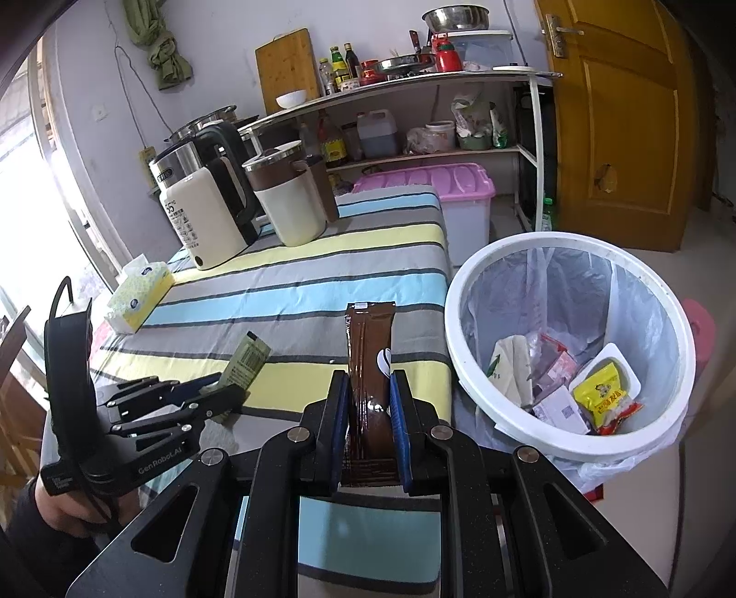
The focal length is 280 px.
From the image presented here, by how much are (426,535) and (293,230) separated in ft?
1.215

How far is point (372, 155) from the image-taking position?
1122 millimetres

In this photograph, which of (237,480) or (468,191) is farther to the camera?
(468,191)

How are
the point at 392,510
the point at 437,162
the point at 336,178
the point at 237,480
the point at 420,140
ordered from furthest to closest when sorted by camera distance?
the point at 336,178 > the point at 437,162 > the point at 420,140 > the point at 392,510 > the point at 237,480

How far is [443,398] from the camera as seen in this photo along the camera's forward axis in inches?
6.92

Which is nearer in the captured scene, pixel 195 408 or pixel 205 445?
pixel 195 408

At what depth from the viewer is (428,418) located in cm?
8.8

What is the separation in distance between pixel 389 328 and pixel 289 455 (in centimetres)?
8.1

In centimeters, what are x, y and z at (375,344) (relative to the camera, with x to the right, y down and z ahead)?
(0.5, 1.6, 12.9)

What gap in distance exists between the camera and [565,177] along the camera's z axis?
2.648ft

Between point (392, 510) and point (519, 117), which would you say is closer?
point (392, 510)

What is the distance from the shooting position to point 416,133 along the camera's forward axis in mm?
1013

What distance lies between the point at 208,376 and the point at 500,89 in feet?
4.610

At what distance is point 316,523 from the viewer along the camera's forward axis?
0.423ft

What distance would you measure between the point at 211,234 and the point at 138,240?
1.156m

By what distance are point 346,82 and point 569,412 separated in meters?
1.291

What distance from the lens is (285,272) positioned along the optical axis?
341 millimetres

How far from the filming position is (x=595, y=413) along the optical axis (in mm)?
166

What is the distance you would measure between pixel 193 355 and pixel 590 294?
46.5cm

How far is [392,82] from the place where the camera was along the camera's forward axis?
662 mm

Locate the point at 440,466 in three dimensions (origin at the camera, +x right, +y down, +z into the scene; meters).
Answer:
(0.021, 0.044, 0.069)

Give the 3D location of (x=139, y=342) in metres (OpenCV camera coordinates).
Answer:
(-0.348, 0.050, 0.330)

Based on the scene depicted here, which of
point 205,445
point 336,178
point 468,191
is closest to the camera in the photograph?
point 205,445
